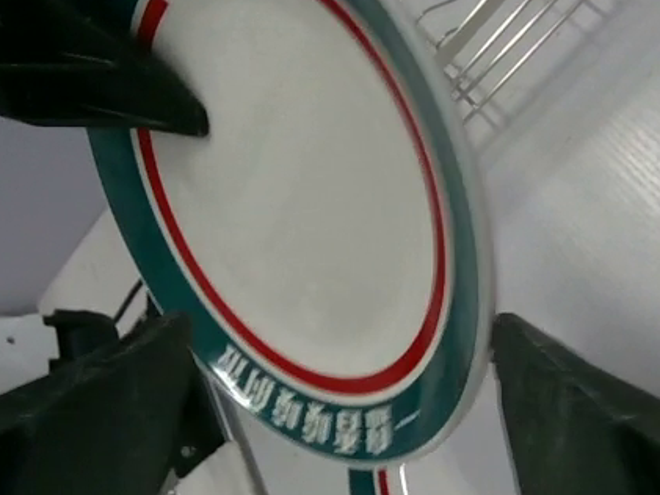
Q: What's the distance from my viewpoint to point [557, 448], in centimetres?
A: 10.2 centimetres
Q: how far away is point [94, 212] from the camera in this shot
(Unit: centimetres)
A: 84.4 centimetres
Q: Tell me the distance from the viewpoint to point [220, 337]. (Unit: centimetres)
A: 27.3 centimetres
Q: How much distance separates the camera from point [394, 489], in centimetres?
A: 45.8 centimetres
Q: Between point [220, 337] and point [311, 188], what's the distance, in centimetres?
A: 9.1 centimetres
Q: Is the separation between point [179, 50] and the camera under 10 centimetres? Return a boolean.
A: false
